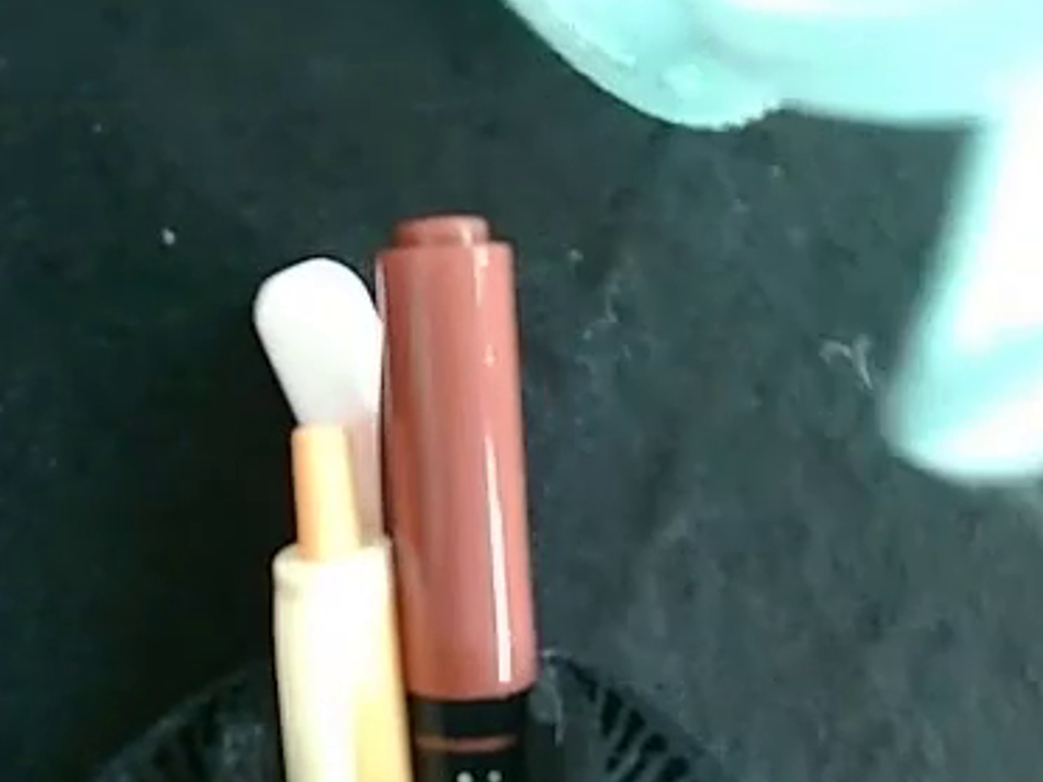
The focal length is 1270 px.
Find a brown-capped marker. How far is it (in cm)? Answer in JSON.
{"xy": [455, 475], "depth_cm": 11.1}
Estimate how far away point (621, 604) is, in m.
0.164
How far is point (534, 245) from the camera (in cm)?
16.3
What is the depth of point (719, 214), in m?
0.177
